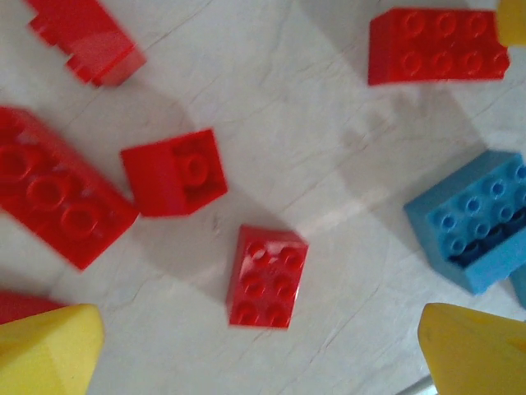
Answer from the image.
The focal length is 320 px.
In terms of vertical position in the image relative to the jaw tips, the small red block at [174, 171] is further up.
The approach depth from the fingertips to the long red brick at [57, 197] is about 0.05 m.
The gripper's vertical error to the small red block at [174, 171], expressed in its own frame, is 0.03 m up.
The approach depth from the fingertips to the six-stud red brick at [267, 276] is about 0.06 m.
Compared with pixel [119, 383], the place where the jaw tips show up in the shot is higher.
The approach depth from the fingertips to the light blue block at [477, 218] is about 0.08 m.
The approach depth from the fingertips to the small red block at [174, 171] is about 0.05 m.
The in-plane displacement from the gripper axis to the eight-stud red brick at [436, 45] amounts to 0.08 m to the right and 0.07 m up.
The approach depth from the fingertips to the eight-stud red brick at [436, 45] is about 0.09 m.
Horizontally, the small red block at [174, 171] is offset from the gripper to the left.
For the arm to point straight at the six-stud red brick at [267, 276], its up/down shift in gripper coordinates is 0.03 m down.
